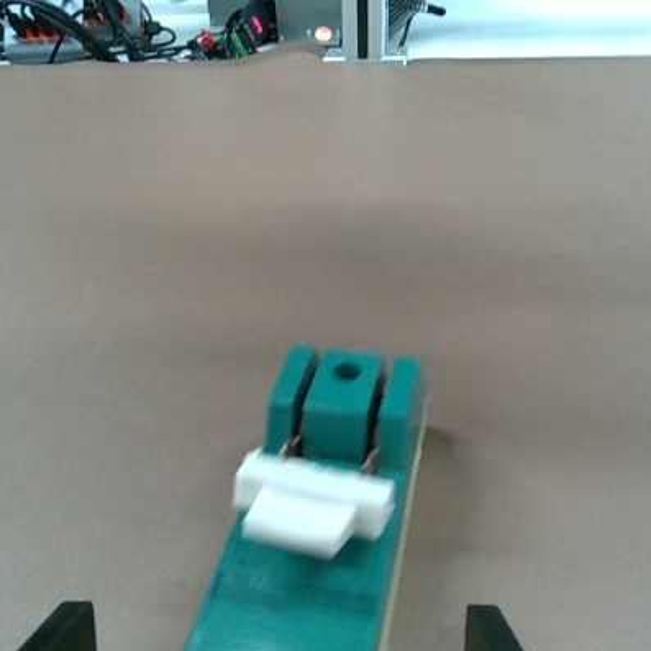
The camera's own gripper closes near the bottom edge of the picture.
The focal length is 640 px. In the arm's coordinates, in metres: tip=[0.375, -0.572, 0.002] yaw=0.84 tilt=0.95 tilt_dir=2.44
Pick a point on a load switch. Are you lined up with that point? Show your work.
Load switch: pixel (307, 574)
Going straight down, the gripper lands at: (280, 640)
Error right in the image ≈ 0.008 m
Error up in the image ≈ 0.008 m
Image right, in the arm's axes = (cos(yaw), sin(yaw)) = (cos(0.84), sin(0.84)) = (0.667, 0.745)
Image up, in the arm's axes = (-sin(yaw), cos(yaw)) = (-0.745, 0.667)
Move = error right × image right + error up × image up = 0.008 × (0.667, 0.745) + 0.008 × (-0.745, 0.667) = (-0.001, 0.011) m
Target = tip + move = (0.375, -0.572) + (-0.001, 0.011) = (0.374, -0.561) m
Distance to move = √((-0.001)² + 0.011²) = 0.011 m
Lined up (within 0.02 m)? 0.011 < 0.02, so yes
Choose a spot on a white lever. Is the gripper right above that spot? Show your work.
White lever: pixel (310, 502)
Going straight down, the gripper lands at: (280, 640)
Error right in the image ≈ 0.010 m
Error up in the image ≈ 0.019 m
Image right, in the arm's axes = (cos(yaw), sin(yaw)) = (cos(0.84), sin(0.84)) = (0.667, 0.745)
Image up, in the arm's axes = (-sin(yaw), cos(yaw)) = (-0.745, 0.667)
Move = error right × image right + error up × image up = 0.010 × (0.667, 0.745) + 0.019 × (-0.745, 0.667) = (-0.007, 0.020) m
Target = tip + move = (0.375, -0.572) + (-0.007, 0.020) = (0.368, -0.552) m
Distance to move = √((-0.007)² + 0.020²) = 0.021 m
Lined up (within 0.02 m)? 0.021 ≥ 0.02, so no
